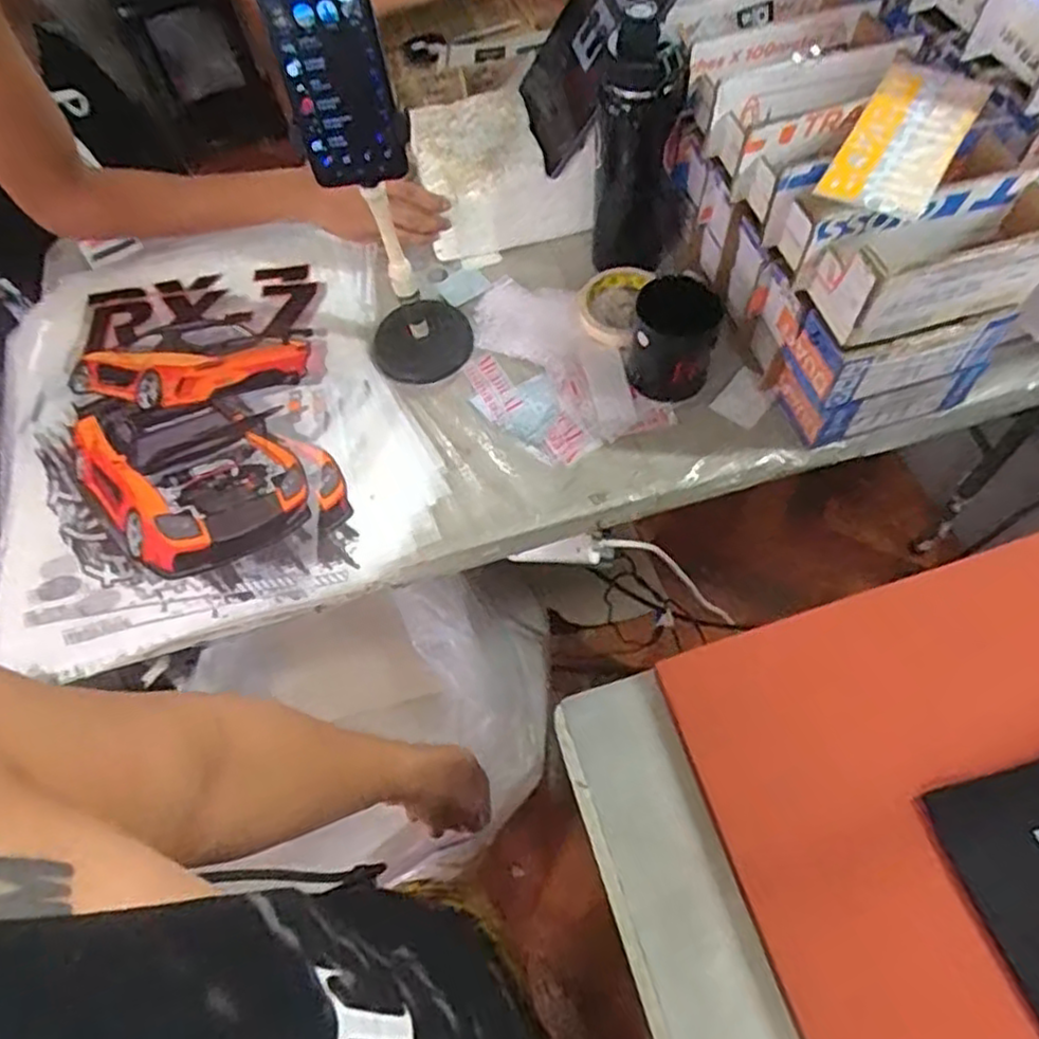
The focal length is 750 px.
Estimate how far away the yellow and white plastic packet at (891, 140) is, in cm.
56.6
